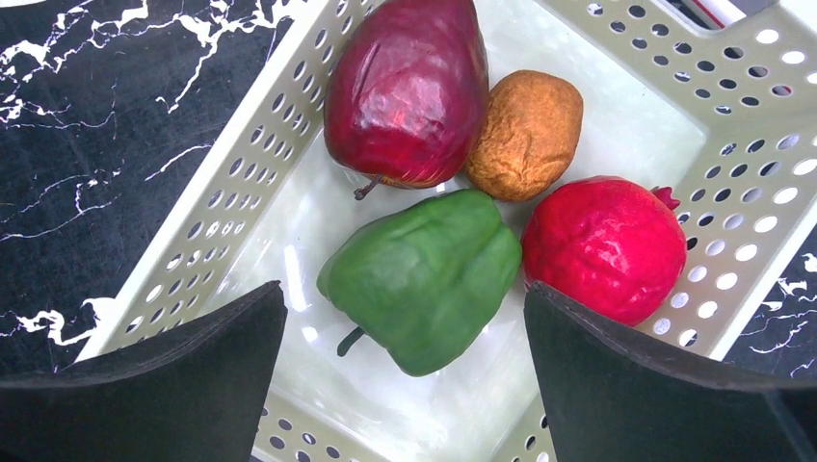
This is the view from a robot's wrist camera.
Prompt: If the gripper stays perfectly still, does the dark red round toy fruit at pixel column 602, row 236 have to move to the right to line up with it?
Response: no

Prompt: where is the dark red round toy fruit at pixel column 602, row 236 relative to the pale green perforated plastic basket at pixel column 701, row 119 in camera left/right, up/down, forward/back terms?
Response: left 0.087 metres, down 0.067 metres and back 0.062 metres

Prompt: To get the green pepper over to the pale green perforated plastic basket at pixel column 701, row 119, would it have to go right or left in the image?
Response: right

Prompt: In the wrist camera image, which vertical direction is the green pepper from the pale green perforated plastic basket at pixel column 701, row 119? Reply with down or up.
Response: down

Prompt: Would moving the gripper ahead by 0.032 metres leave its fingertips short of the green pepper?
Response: no

